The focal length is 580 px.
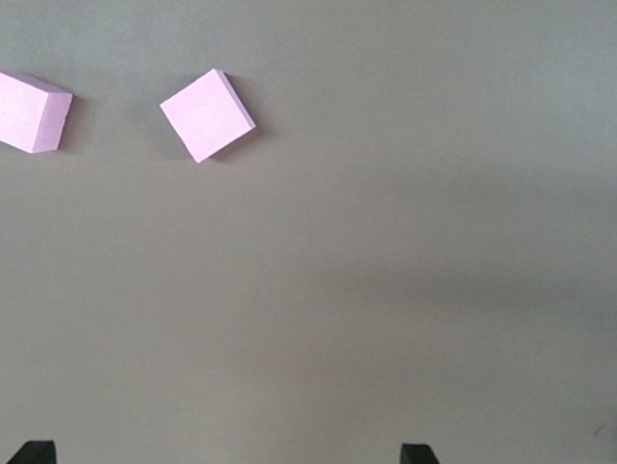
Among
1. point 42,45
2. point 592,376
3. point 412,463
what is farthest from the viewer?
point 592,376

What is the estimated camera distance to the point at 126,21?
0.571 m

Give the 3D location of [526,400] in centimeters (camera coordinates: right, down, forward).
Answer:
(24.1, 18.7, 65.7)

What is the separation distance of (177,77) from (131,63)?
49 mm

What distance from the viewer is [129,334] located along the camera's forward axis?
2.095 ft

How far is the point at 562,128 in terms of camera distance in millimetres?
595

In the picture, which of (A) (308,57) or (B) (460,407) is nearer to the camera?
(A) (308,57)

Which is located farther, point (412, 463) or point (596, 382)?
point (596, 382)

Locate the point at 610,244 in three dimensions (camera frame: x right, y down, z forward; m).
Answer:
(0.309, 0.013, 0.620)

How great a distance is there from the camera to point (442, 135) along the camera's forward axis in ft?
1.954

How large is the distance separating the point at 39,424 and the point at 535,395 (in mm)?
574

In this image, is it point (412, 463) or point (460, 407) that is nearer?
point (412, 463)

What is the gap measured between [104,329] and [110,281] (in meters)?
0.058

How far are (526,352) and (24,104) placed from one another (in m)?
0.571

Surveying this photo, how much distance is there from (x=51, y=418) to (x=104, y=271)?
200 mm

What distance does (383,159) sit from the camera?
600mm

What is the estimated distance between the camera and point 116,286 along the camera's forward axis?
62.7cm

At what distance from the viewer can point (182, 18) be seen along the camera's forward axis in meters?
0.570

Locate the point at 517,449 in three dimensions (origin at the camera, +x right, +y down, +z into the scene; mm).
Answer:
(237, 248, 669)

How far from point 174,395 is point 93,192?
247 mm

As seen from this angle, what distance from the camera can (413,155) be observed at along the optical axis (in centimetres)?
59.9

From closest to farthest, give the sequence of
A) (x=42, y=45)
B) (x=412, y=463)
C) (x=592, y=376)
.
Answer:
(x=412, y=463)
(x=42, y=45)
(x=592, y=376)

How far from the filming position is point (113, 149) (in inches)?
23.47
